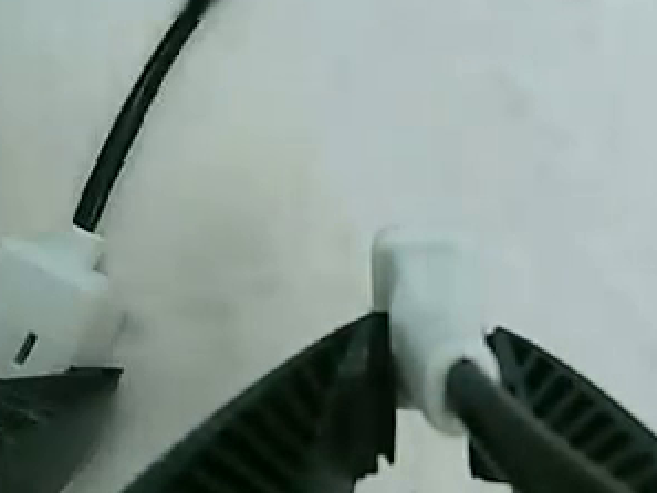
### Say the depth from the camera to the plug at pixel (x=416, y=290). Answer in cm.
It's roughly 13.6 centimeters from the lens.

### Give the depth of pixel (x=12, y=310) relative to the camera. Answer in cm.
Roughly 21.4 centimeters.

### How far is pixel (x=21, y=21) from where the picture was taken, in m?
0.247 meters or so.

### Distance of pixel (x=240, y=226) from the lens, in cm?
Close to 22.8 centimeters.

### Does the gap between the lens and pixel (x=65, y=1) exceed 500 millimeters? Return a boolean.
False

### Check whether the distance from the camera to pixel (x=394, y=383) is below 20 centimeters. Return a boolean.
True

